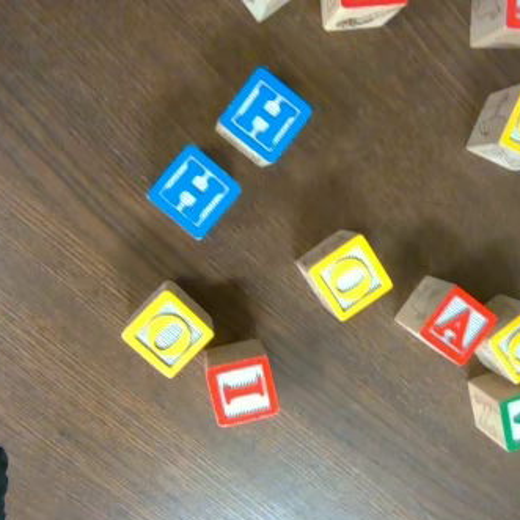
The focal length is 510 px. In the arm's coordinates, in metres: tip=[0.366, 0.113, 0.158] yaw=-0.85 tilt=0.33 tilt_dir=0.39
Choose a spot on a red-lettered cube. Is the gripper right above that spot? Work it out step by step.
Red-lettered cube: pixel (241, 376)
Going straight down, the gripper lands at: (216, 303)
Gap right in the picture ~ 0.010 m
Gap up in the picture ~ -0.029 m
Picture right, in the arm's axes = (cos(yaw), sin(yaw)) = (cos(-0.85), sin(-0.85)) = (0.660, -0.751)
Picture up, in the arm's axes = (-sin(yaw), cos(yaw)) = (0.751, 0.660)
Move = gap right * picture right + gap up * picture up = 0.010 * (0.660, -0.751) + (-0.029) * (0.751, 0.660) = (-0.015, -0.027) m
Target = tip + move = (0.366, 0.113) + (-0.015, -0.027) = (0.351, 0.086) m
Length of the move = sqrt((-0.015)**2 + (-0.027)**2) = 0.031 m
Lined up (within 0.02 m)? 0.031 >= 0.02, so no
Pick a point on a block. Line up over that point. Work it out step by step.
Block: pixel (170, 330)
Going straight down, the gripper lands at: (216, 303)
Gap right in the picture ~ -0.022 m
Gap up in the picture ~ -0.006 m
Picture right, in the arm's axes = (cos(yaw), sin(yaw)) = (cos(-0.85), sin(-0.85)) = (0.660, -0.751)
Picture up, in the arm's axes = (-sin(yaw), cos(yaw)) = (0.751, 0.660)
Move = gap right * picture right + gap up * picture up = -0.022 * (0.660, -0.751) + (-0.006) * (0.751, 0.660) = (-0.019, 0.013) m
Target = tip + move = (0.366, 0.113) + (-0.019, 0.013) = (0.347, 0.126) m
Length of the move = sqrt((-0.019)**2 + 0.013**2) = 0.023 m
Lined up to begin with (within 0.02 m)? 0.023 >= 0.02, so no
